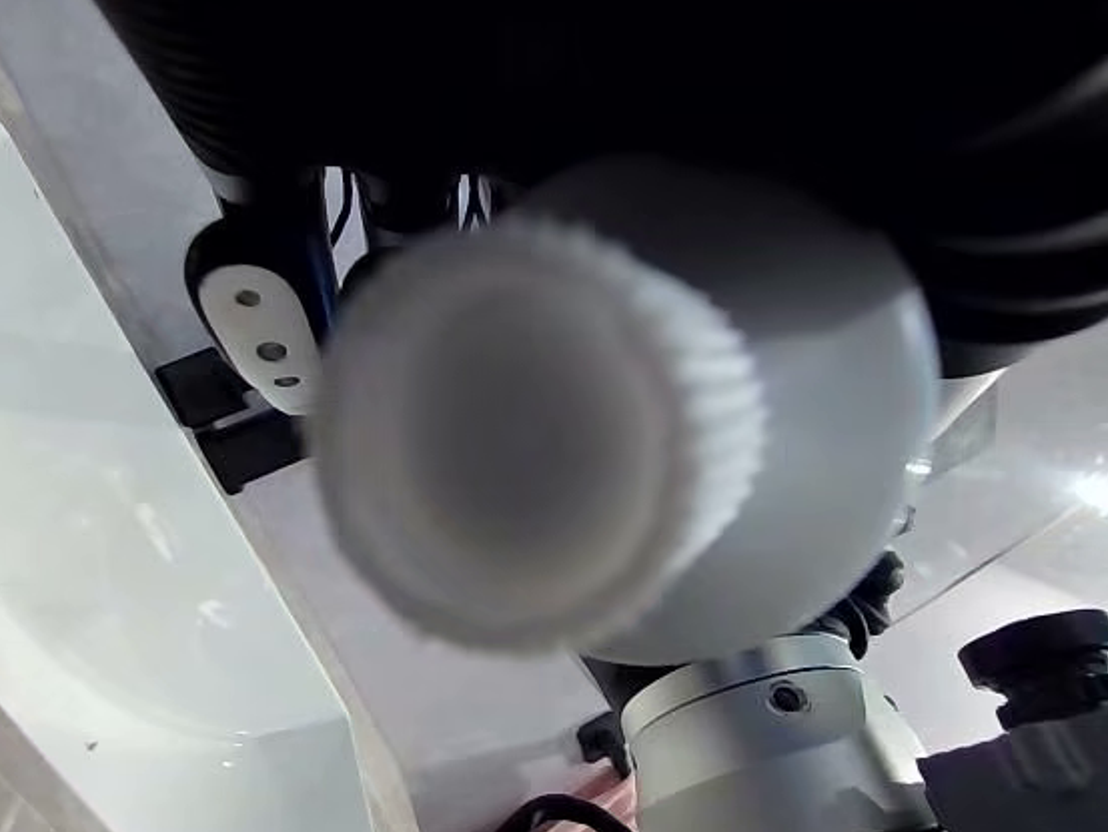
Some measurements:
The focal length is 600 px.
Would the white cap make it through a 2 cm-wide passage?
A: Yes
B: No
B

